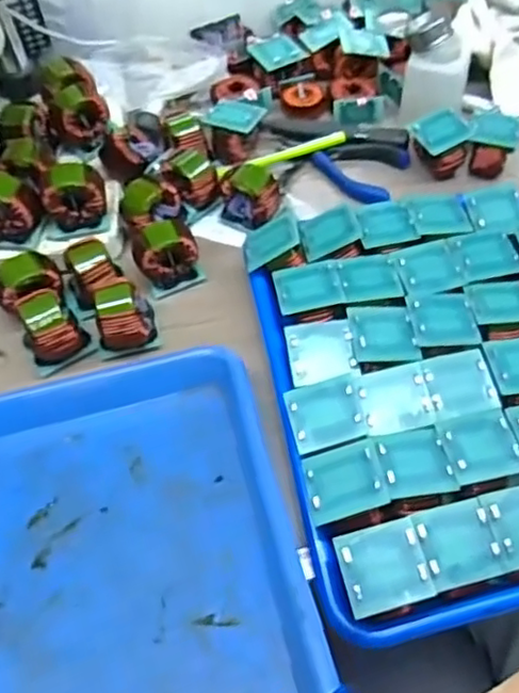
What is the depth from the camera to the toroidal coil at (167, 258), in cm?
52.8
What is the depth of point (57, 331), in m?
0.469
